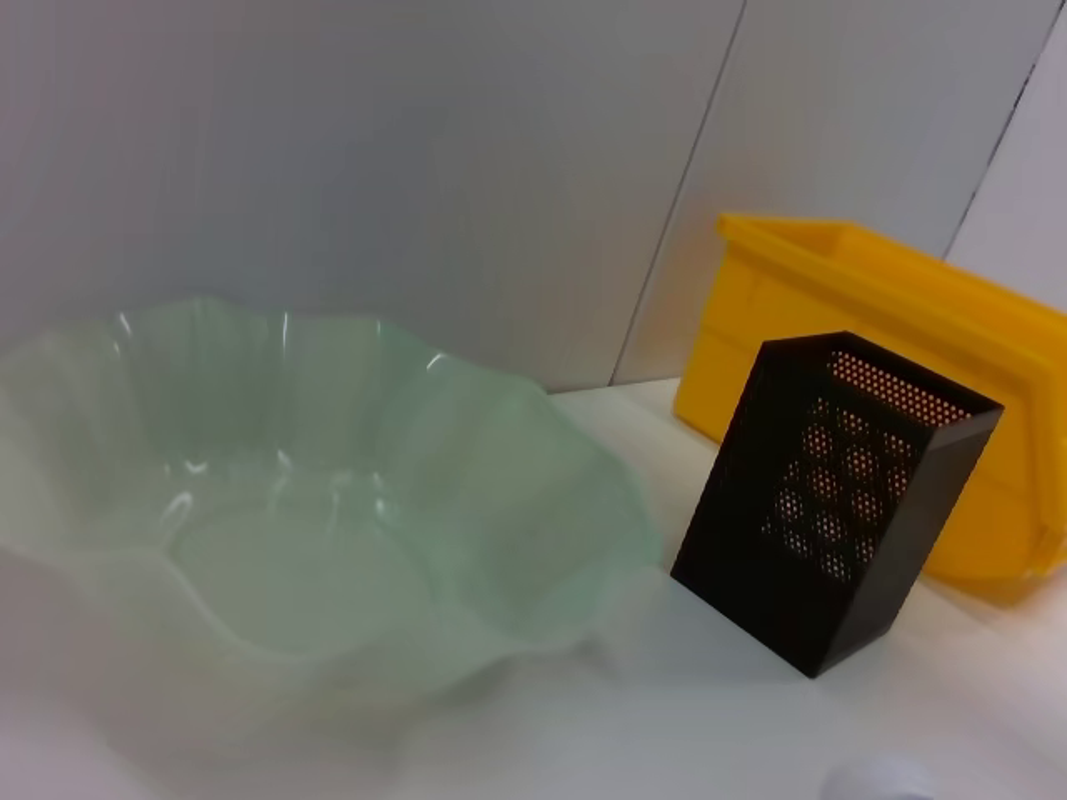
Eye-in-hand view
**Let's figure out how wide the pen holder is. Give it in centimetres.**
Looks like 9.4cm.

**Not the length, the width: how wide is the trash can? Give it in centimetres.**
About 9.4cm.

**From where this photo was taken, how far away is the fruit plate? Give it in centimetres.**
I'd say 37.0cm.

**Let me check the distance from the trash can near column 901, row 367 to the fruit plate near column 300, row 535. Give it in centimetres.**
I get 24.7cm.

